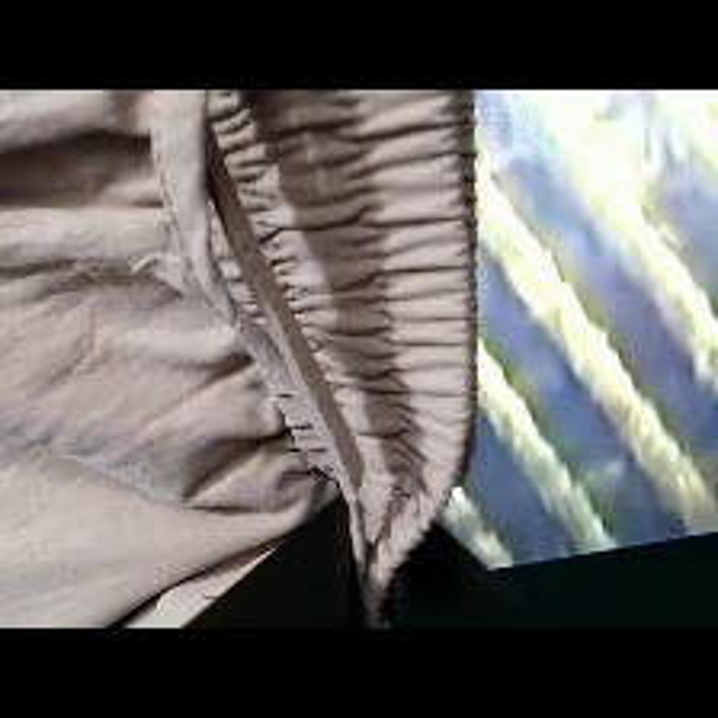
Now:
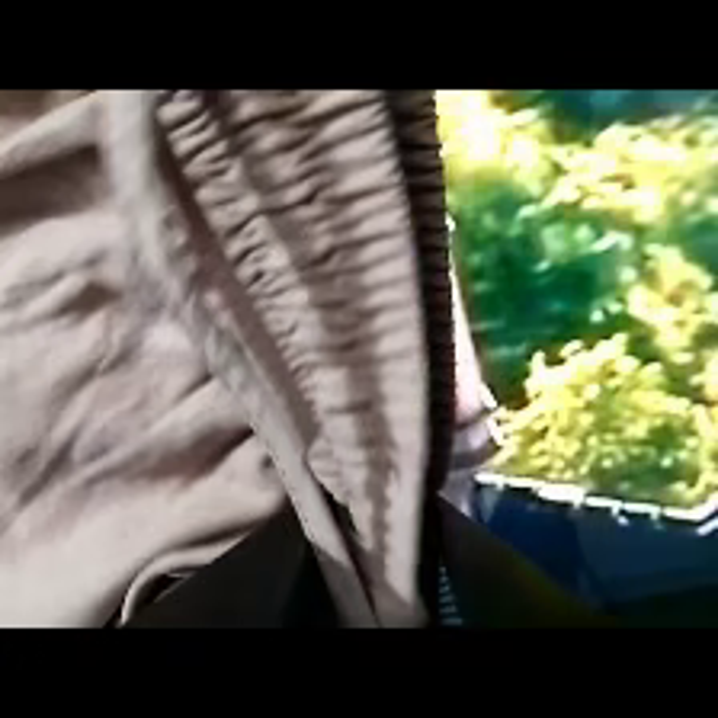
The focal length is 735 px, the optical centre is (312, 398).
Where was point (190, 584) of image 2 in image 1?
on the gripper
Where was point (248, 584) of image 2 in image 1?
on the gripper
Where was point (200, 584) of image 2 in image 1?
on the gripper
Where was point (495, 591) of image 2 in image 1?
on the gripper
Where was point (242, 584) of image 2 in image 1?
on the gripper
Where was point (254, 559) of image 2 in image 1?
on the gripper
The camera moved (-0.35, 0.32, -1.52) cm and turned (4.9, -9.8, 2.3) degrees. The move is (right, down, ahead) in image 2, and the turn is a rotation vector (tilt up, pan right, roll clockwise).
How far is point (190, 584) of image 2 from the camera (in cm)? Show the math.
Same point in image 1: it moves with the camera, so can't triangulate
Depth by eye ≈ 11.6 cm
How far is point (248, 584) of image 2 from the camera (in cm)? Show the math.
Same point in image 1: it moves with the camera, so can't triangulate
Depth by eye ≈ 11.6 cm
